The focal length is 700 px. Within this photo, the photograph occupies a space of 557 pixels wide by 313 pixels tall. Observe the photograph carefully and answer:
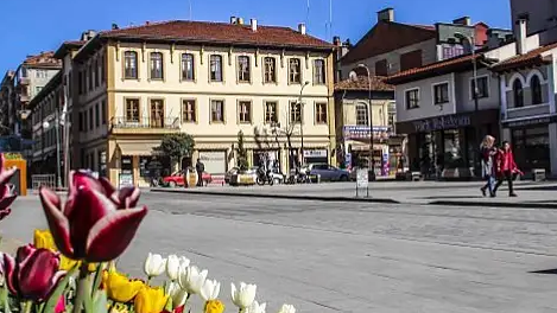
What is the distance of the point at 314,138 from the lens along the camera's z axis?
58.7 meters

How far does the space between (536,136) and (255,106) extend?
948 inches

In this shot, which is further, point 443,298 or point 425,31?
point 425,31

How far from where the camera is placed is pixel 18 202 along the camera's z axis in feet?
90.3

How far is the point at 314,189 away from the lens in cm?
3440

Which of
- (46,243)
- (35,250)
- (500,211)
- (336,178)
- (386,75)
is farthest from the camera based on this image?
(386,75)

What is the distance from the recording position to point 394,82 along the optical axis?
1948 inches

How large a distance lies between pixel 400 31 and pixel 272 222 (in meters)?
50.7

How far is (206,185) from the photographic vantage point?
49.3 meters

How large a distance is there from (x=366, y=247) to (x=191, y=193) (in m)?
26.8

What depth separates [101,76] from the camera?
54157 millimetres

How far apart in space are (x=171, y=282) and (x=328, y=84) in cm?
5773

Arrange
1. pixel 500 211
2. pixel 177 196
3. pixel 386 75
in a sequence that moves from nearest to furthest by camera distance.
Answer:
pixel 500 211 → pixel 177 196 → pixel 386 75

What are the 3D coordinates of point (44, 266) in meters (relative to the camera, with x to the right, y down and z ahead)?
(-0.54, 0.26, 1.63)

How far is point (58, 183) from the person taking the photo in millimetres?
54874

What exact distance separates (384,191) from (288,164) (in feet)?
97.7

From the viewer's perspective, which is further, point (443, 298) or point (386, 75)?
point (386, 75)

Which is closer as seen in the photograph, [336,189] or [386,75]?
[336,189]

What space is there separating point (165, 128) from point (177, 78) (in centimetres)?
406

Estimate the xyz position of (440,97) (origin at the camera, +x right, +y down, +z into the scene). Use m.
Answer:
(10.41, -3.79, 45.57)

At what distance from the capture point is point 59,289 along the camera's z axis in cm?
166

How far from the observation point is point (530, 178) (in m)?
37.7

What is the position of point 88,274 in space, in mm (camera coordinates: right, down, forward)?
(-295, 183, 1083)
